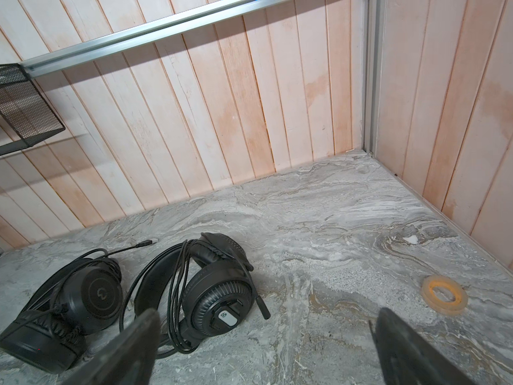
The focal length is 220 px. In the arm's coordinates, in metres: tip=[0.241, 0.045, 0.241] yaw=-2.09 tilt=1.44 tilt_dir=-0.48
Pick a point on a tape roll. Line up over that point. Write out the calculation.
Tape roll: at (445, 294)
Going straight down, the gripper lands: below the picture
Error right in the picture ≈ 0.185 m
Error up in the picture ≈ 0.115 m
Picture right, in the arm's axes = (cos(yaw), sin(yaw)) = (cos(-2.09), sin(-2.09)) = (-0.496, -0.868)
Picture up, in the arm's axes = (-sin(yaw), cos(yaw)) = (0.868, -0.496)
Move = error right × picture right + error up × picture up = 0.185 × (-0.496, -0.868) + 0.115 × (0.868, -0.496) = (0.008, -0.218) m
Goal = tip + move = (0.241, 0.045) + (0.008, -0.218) = (0.249, -0.173) m
Distance to move = √(0.008² + (-0.218)²) = 0.218 m
Already lined up (within 0.02 m)? 0.218 ≥ 0.02, so no
